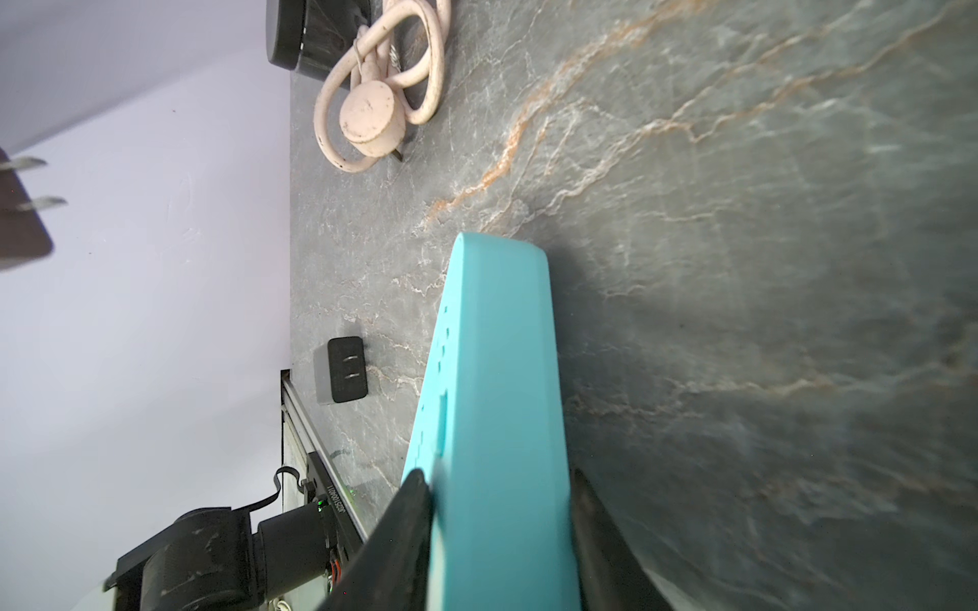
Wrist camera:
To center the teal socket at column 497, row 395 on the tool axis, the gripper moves zero centimetres to the right and three centimetres up.
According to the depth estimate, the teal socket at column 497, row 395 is nine centimetres from the camera.
